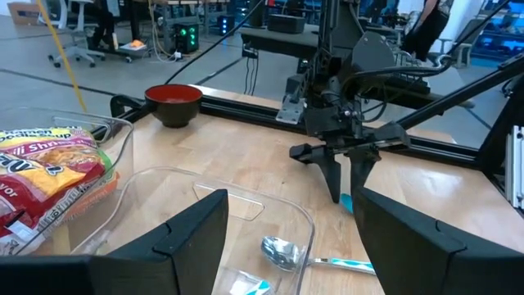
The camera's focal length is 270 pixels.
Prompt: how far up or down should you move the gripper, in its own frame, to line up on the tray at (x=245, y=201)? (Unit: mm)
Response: down: 147 millimetres

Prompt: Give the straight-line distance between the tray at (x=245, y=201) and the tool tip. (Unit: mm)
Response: 286 millimetres

